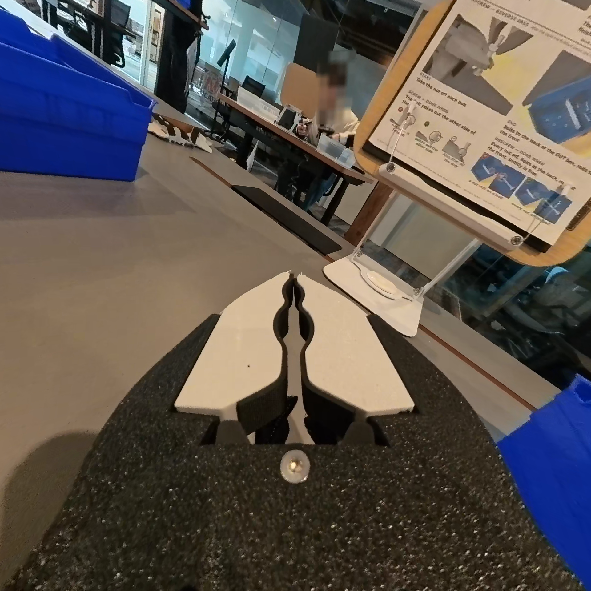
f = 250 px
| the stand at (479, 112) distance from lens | 33.0cm |
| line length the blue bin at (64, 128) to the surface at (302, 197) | 279.9cm |
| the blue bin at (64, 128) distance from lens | 24.4cm |
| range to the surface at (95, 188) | 28.4cm |
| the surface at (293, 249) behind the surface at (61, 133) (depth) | 15.9cm |
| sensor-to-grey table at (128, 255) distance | 22.5cm |
